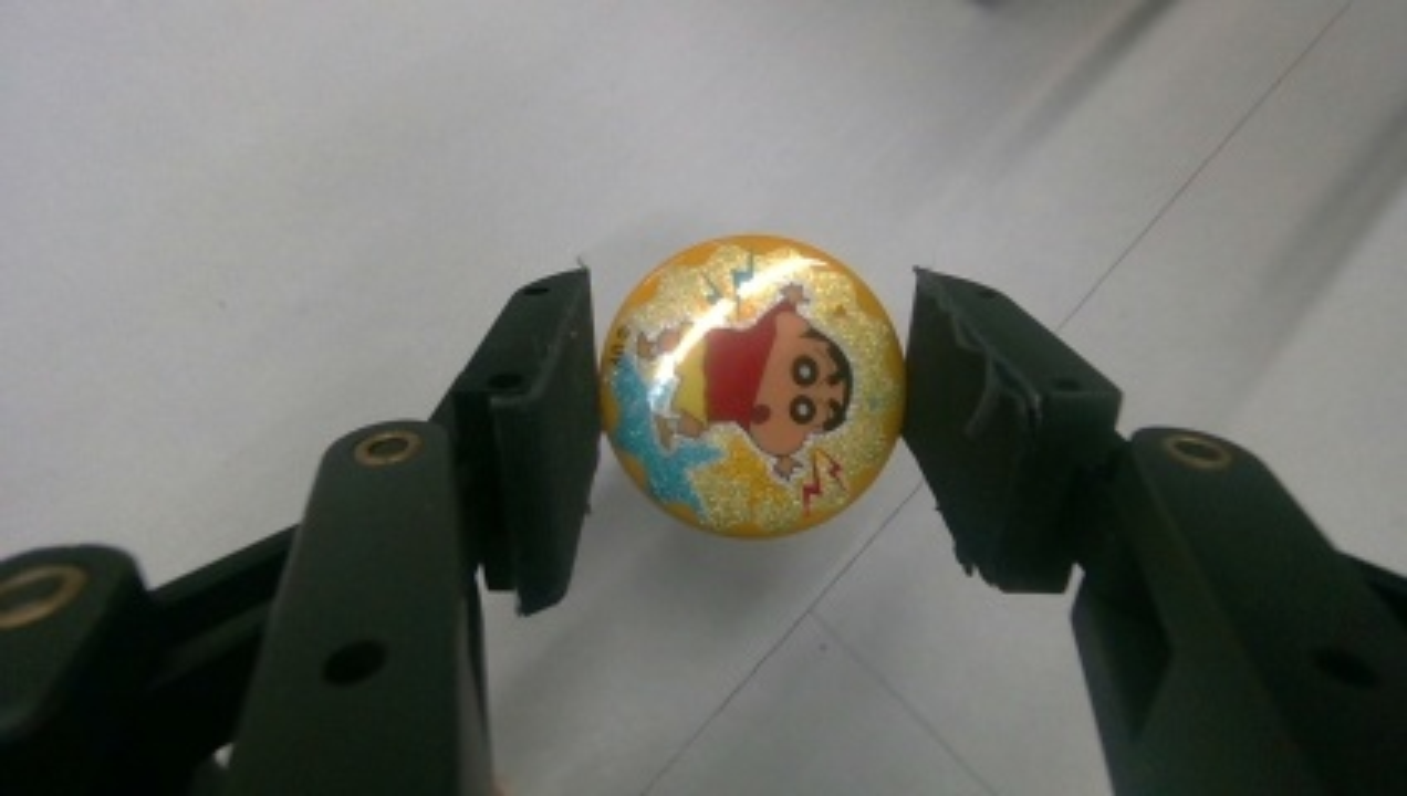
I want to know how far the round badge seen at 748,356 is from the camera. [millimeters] 92 millimeters
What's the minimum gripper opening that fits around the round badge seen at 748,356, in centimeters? 3.9 centimeters
